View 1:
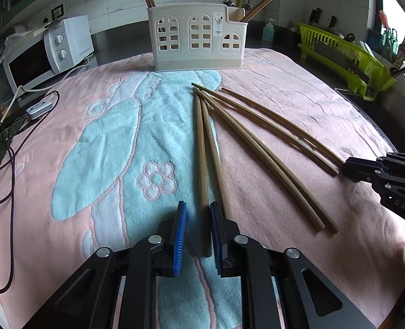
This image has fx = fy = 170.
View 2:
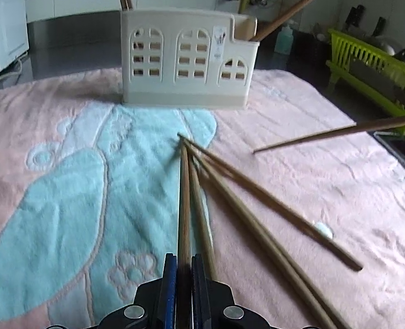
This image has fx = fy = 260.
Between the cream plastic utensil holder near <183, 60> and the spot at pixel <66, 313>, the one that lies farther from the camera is the cream plastic utensil holder near <183, 60>.
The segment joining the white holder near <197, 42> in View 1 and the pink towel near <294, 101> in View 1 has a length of 20.9cm.
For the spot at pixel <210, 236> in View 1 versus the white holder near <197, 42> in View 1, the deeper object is the white holder near <197, 42> in View 1.
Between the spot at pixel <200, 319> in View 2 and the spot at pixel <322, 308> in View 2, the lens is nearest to the spot at pixel <200, 319> in View 2.
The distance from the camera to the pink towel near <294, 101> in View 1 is 24.4cm.
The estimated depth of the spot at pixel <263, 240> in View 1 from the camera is 11.5cm.
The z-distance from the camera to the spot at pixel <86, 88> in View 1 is 28.2cm.
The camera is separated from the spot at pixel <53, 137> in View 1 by 18.3cm.
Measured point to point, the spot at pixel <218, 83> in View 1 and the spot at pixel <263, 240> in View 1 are 24.8cm apart.
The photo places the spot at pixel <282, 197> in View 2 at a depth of 24.6cm.
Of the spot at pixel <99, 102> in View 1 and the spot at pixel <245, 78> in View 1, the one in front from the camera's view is the spot at pixel <99, 102> in View 1.
